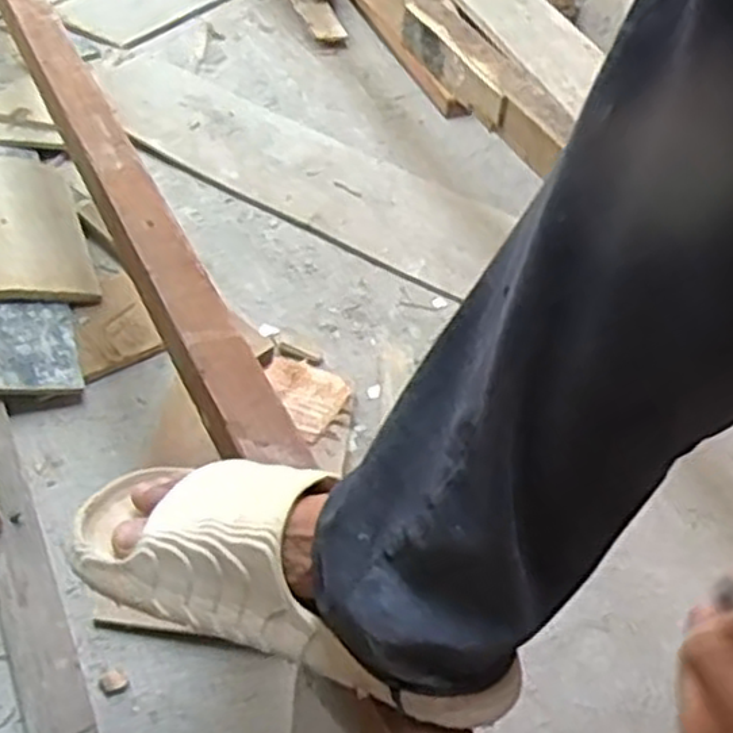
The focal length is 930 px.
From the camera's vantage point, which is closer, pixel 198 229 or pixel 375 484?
pixel 375 484

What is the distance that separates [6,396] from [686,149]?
817mm

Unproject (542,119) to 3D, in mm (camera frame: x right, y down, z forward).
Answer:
(207, -290, 1109)

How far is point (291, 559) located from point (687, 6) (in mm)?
351

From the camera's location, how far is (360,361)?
3.700 ft

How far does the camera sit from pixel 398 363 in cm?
111.9

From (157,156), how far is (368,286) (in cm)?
41.4

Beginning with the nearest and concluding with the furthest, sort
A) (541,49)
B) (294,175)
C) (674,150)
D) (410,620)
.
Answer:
(674,150) < (410,620) < (294,175) < (541,49)

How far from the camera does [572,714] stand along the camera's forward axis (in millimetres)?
858

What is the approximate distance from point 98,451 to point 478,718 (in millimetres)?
602

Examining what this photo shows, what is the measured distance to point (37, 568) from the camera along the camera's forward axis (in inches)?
34.06

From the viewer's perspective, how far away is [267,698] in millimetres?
835

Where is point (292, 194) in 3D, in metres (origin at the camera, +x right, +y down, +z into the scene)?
(-0.108, -0.252, 1.364)

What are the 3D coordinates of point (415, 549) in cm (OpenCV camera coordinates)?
(2.7, 9.9, 50.4)

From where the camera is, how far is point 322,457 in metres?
1.01

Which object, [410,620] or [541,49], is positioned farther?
[541,49]

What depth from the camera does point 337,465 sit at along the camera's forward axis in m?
1.01

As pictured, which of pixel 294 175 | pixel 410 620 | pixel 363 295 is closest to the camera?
pixel 410 620

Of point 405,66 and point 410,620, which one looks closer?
point 410,620

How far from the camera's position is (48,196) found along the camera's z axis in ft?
4.16

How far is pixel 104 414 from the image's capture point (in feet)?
3.44

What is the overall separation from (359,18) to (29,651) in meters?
1.29

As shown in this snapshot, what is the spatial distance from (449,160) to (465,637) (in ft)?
3.45
